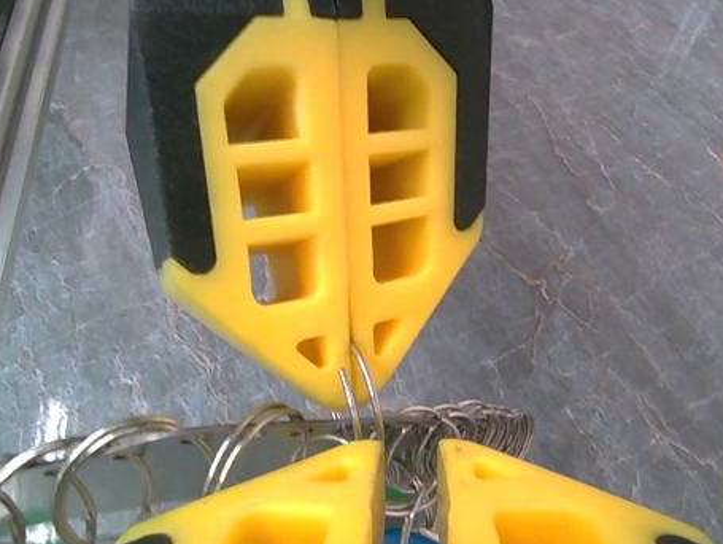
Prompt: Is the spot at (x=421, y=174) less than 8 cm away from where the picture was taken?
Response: No

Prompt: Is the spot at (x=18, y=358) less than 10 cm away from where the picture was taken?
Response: No

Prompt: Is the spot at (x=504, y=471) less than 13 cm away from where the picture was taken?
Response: Yes

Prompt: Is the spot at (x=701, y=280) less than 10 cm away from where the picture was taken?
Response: No

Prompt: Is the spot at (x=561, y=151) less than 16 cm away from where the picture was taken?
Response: No

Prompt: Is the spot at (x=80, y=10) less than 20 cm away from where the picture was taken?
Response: No

